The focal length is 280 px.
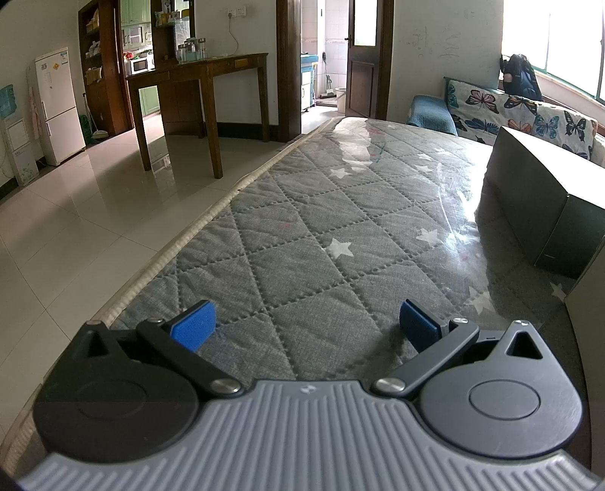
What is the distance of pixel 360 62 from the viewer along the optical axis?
2.19 metres

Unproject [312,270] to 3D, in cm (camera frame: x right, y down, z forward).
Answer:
(0.2, 2.3, 18.6)

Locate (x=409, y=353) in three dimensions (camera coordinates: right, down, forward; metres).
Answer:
(0.054, 0.063, 0.135)

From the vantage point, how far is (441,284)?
174mm

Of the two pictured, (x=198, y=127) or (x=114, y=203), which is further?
(x=198, y=127)

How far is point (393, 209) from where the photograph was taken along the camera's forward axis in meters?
0.24

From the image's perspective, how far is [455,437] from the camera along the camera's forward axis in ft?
0.12

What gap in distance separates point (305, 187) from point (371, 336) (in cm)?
16.9

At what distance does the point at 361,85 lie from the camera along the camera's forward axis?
2282 mm

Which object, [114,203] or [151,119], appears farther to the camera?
[151,119]

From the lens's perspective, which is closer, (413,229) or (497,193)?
(413,229)

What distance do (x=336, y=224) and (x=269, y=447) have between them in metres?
0.20

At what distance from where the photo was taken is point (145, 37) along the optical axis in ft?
9.74

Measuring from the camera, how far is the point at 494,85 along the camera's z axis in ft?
4.62

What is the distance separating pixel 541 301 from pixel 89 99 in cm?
450.2

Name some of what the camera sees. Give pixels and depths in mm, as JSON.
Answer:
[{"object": "dark grey box", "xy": [537, 204], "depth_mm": 182}, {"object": "wooden desk", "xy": [208, 107], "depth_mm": 1401}]

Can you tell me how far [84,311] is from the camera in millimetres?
897

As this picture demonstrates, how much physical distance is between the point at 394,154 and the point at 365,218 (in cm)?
16.4
